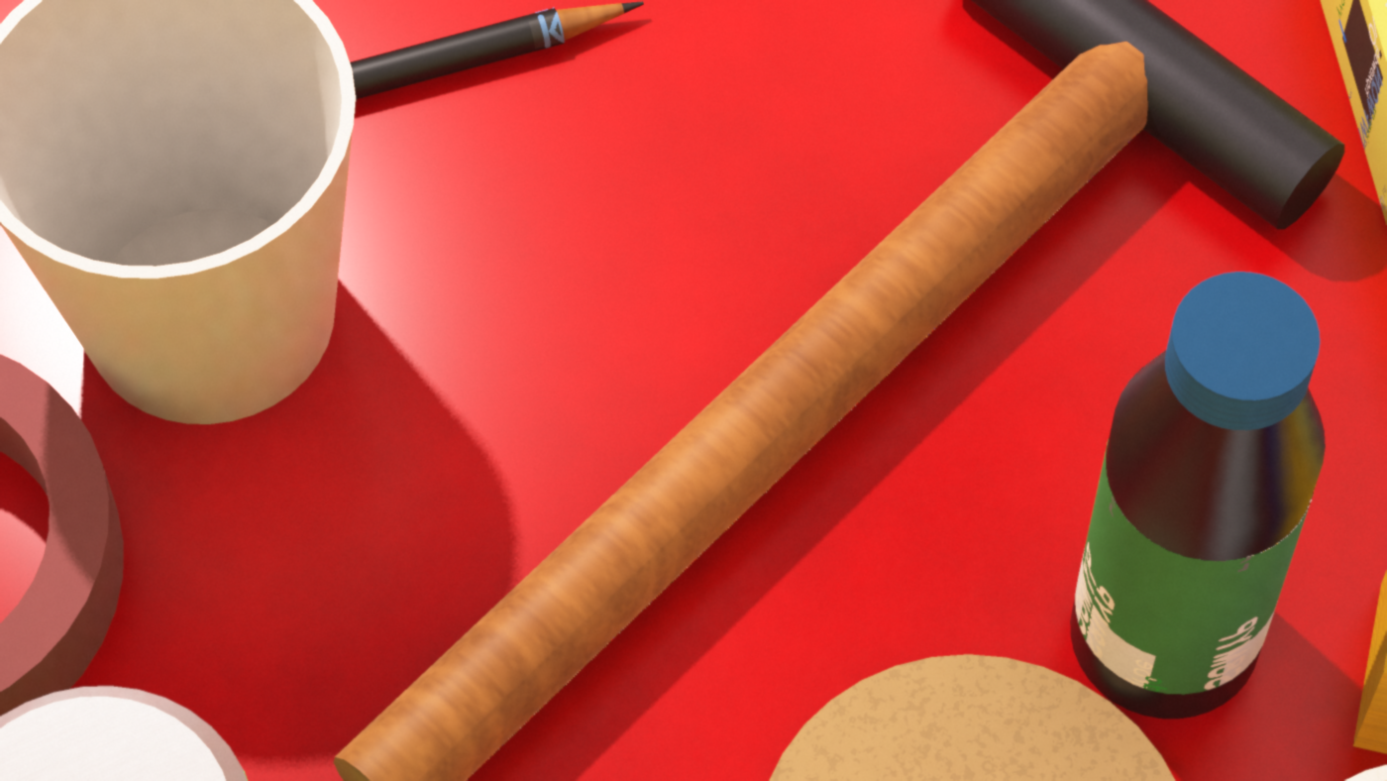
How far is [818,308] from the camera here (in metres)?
0.861

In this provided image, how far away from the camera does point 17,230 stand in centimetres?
78.8

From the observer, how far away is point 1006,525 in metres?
0.858

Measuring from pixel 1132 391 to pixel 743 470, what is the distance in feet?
0.400

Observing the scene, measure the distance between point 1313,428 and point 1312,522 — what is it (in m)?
0.119

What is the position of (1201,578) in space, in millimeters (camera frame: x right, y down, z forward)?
(110, 41, 765)

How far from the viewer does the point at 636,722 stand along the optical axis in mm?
833

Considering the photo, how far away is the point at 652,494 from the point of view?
834 mm

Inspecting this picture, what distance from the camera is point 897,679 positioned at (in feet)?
2.736

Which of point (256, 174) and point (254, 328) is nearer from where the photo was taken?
point (254, 328)

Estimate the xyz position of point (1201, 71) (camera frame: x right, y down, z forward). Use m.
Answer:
(0.128, -0.080, 0.888)

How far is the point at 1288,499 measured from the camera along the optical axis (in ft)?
2.442

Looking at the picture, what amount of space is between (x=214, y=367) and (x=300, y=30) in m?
0.083

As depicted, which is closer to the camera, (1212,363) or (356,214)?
(1212,363)

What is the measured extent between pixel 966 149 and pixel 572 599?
17.2 centimetres

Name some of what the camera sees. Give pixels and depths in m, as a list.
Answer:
- cup (180, 182): 0.887 m

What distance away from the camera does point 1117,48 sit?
35.18 inches

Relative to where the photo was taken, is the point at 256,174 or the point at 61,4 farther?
the point at 256,174
